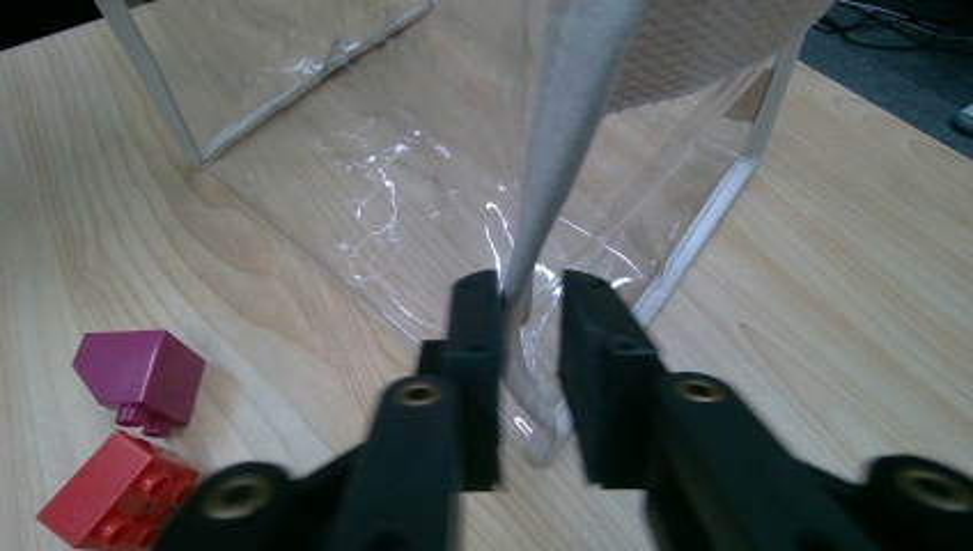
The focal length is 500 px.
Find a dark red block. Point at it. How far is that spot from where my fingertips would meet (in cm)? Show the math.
Where the fingertips would meet: pixel (525, 313), depth ~ 11.2 cm
Dark red block: pixel (141, 370), depth ~ 18.0 cm
Forward = object depth - fingertip depth = 18.0 - 11.2 = 6.8 cm
Right of the fingertips ~ -13.4 cm
Down from the fingertips ~ 2.6 cm
Total distance = sqrt(forward**2 + right**2 + down**2) = sqrt(6.8**2 + (-13.4)**2 + 2.6**2) = 15.2 cm
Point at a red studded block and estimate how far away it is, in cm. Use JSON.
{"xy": [122, 494], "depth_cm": 15.9}
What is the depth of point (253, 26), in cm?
34.2
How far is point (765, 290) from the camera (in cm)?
23.0
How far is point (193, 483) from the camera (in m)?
0.185
